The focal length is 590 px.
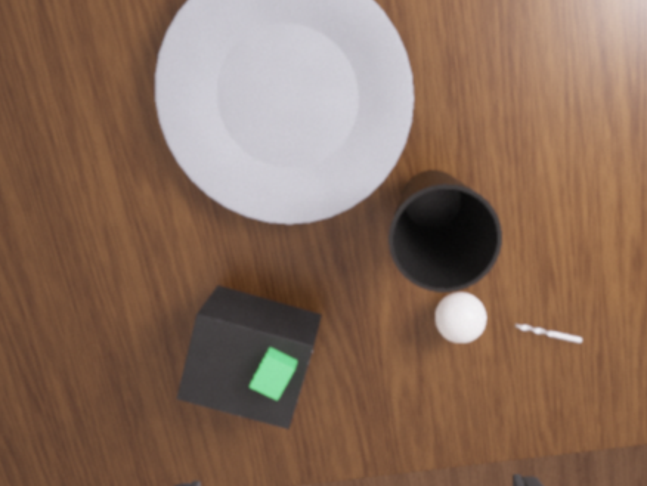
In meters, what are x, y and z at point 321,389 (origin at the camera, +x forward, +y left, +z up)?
(0.560, 0.001, -0.137)

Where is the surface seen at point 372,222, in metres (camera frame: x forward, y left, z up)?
(0.506, -0.043, 0.018)

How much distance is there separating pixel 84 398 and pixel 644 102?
1.859ft

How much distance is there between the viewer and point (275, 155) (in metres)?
0.493

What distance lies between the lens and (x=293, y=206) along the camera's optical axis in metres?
0.492

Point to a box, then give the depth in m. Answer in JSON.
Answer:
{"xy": [241, 352], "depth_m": 0.486}

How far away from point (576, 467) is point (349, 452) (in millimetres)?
898

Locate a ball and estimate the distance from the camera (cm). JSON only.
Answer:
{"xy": [460, 318], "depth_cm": 48.1}

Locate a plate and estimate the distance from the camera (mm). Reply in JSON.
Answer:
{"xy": [284, 92], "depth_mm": 476}

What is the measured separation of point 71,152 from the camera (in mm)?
514

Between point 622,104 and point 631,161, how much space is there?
4.9 centimetres

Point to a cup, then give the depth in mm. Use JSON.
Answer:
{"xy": [443, 234], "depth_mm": 481}

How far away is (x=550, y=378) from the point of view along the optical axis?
534mm

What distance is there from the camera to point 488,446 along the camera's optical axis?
22.12 inches

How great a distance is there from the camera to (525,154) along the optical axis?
0.475 metres

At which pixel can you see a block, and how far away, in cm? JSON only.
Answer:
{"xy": [274, 374], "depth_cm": 47.4}

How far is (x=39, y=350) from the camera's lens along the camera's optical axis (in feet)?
1.890

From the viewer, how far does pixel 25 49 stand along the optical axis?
49.1cm
